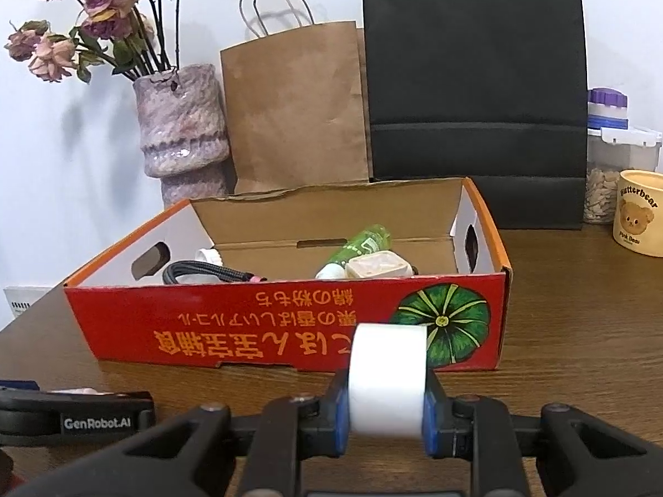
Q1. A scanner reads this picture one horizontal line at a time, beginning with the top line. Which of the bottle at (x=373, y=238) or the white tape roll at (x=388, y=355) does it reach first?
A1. the bottle

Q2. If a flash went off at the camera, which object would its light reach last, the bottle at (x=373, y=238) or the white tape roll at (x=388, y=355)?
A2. the bottle

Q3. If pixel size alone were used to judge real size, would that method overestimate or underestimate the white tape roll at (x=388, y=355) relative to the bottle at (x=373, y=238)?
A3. overestimate

